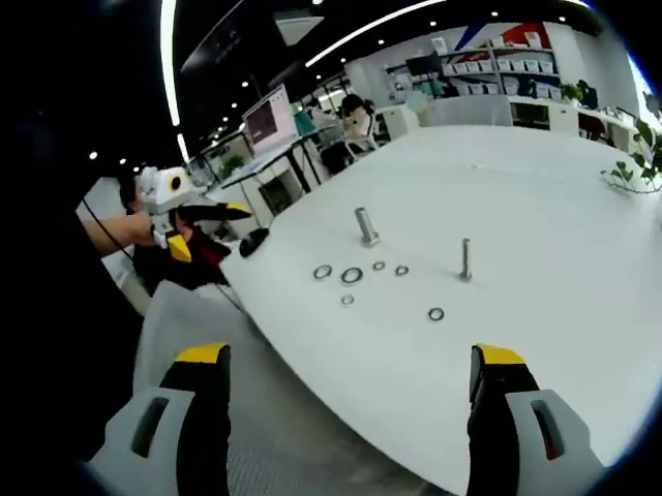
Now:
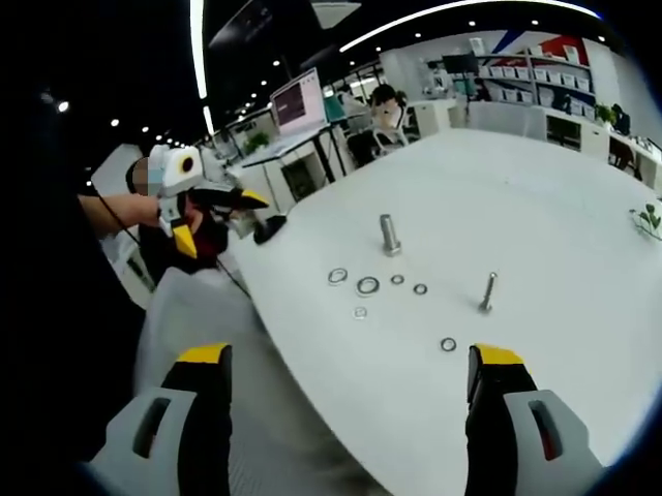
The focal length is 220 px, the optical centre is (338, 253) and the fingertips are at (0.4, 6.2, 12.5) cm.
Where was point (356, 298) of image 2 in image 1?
[342, 288]
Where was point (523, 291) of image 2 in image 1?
[501, 259]
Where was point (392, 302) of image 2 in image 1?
[376, 286]
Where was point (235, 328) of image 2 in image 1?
[231, 336]
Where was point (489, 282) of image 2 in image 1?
[464, 249]
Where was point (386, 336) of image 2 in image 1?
[374, 317]
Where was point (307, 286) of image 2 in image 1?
[294, 285]
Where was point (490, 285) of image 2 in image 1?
[466, 252]
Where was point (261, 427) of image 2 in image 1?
[260, 430]
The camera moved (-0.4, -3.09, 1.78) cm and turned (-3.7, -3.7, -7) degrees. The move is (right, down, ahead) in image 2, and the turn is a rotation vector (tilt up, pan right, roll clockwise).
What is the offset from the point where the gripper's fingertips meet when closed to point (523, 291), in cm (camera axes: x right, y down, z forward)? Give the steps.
In image 1: (501, 259)
Lens distortion: too large to triangulate
Depth ≈ 20.6 cm
Right of the camera ≈ 23.9 cm
Down from the camera ≈ 5.0 cm
From the fingertips = (right, down, depth) − fingertips = (23.9, 5.0, 20.6) − (0.4, 6.2, 12.5) = (23.5, -1.2, 8.1) cm
If I closed now, would that point be between the fingertips? no
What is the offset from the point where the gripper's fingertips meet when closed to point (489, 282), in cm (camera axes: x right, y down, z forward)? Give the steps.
In image 1: (464, 249)
Lens distortion: too large to triangulate
Depth ≈ 19.2 cm
Right of the camera ≈ 16.0 cm
Down from the camera ≈ 3.1 cm
From the fingertips = (right, down, depth) − fingertips = (16.0, 3.1, 19.2) − (0.4, 6.2, 12.5) = (15.6, -3.1, 6.7) cm
If I closed now, would that point be between the fingertips? no
